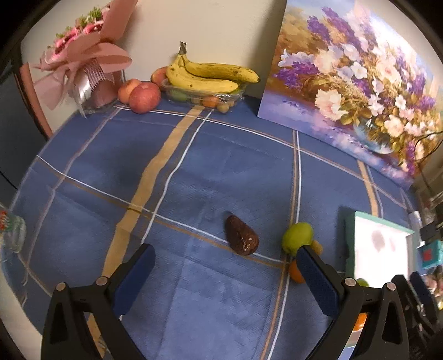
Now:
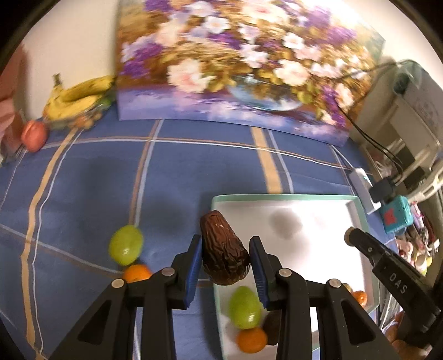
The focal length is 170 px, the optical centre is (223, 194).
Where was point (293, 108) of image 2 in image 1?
[386, 153]
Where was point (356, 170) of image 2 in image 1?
[414, 212]
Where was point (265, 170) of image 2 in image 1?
[370, 198]
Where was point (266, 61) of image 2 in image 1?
[381, 112]
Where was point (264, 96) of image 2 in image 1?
[373, 139]
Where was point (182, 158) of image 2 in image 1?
[323, 173]
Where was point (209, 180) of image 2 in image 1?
[342, 197]
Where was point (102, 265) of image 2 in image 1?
[263, 253]
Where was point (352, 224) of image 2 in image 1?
[407, 253]
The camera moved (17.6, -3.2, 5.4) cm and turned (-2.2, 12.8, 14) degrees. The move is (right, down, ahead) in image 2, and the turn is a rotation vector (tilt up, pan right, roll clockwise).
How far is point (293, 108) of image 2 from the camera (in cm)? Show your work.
Match in image 1: (386, 153)
Lens distortion: too large to triangulate
Depth ~ 31.6 cm
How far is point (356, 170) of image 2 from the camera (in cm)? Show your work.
Match in image 1: (414, 212)
Lens distortion: too large to triangulate
Depth ~ 32.4 cm
